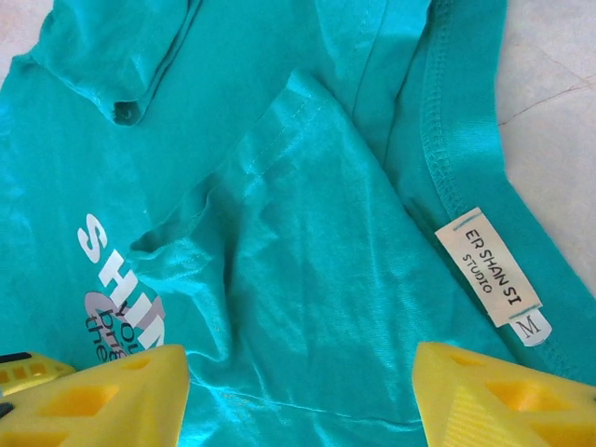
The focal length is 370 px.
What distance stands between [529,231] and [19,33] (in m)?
0.32

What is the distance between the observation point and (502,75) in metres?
0.12

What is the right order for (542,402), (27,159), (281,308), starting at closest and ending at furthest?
1. (542,402)
2. (281,308)
3. (27,159)

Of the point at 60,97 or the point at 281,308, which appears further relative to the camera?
the point at 60,97

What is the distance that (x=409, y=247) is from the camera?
0.13m

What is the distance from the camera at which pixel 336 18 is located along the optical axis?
0.14 meters

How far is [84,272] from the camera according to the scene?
25.5cm

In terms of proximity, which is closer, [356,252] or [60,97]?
[356,252]

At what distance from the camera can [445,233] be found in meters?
0.13

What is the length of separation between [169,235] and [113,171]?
67 millimetres

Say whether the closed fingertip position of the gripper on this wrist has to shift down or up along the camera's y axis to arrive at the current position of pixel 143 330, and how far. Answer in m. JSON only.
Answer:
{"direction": "down", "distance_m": 0.032}

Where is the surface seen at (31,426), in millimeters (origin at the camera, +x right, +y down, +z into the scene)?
(-42, 32, 58)

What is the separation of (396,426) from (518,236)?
0.294 feet

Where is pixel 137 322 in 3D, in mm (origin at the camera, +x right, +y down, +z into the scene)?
(-100, 63, 234)

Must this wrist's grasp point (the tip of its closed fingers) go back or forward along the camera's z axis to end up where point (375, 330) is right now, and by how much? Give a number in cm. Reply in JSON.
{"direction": "forward", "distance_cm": 5.3}

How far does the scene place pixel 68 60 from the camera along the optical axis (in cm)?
19.8

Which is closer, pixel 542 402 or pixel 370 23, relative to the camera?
pixel 542 402

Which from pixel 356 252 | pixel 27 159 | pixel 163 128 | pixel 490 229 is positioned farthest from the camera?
pixel 27 159

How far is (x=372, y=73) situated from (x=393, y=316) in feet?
0.30

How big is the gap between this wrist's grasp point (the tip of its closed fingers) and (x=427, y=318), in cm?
6.2

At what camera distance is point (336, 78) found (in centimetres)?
14.0

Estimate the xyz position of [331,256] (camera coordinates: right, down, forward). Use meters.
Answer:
(0.016, 0.013, 0.153)

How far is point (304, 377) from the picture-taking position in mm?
168

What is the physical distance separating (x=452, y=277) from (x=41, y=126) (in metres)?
0.27

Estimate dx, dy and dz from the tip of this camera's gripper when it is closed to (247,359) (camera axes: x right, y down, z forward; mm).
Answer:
(-25, 33, 91)

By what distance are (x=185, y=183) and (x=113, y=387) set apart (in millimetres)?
134

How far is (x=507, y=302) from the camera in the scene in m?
0.12
